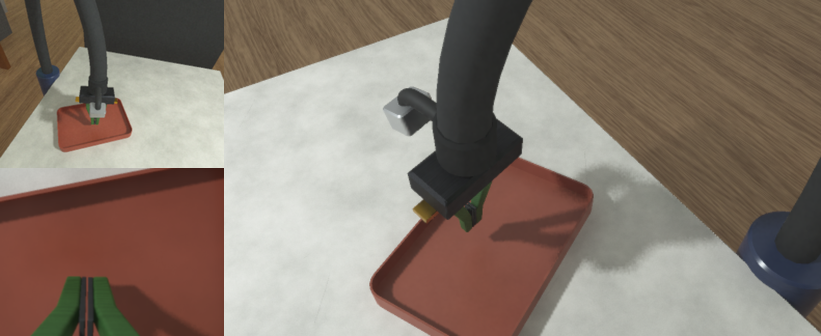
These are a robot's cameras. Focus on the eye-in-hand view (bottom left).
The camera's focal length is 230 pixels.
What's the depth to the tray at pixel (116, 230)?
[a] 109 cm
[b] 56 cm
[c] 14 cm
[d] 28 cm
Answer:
c
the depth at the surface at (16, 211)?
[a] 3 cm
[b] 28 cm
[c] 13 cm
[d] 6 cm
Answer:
c
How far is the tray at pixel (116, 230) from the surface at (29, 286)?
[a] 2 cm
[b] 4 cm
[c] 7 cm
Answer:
c
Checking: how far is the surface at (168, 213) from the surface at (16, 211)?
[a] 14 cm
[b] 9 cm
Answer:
b
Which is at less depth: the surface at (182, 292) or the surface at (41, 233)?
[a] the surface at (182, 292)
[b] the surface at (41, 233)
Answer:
b
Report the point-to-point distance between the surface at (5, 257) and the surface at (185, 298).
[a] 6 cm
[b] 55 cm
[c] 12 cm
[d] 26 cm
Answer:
c
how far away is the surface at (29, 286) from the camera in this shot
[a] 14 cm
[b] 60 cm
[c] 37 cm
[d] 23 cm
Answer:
a
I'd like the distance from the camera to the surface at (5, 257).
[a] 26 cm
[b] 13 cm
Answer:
b
